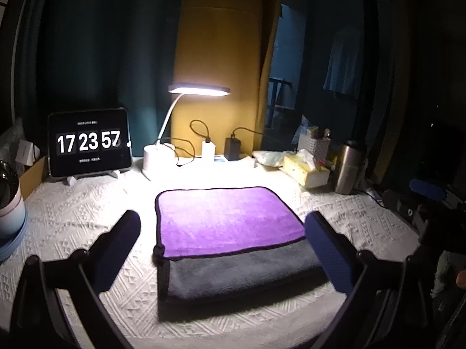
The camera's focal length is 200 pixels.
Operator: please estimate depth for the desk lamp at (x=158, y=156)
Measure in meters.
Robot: 0.526 meters
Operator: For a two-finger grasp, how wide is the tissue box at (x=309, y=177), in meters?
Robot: 0.060 meters
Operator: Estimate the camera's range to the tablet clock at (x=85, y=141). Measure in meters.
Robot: 0.452 meters
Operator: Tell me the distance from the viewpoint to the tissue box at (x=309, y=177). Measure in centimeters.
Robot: 50.2 centimeters
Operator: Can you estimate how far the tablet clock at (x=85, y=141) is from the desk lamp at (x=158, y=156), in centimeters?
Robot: 22.0 centimeters
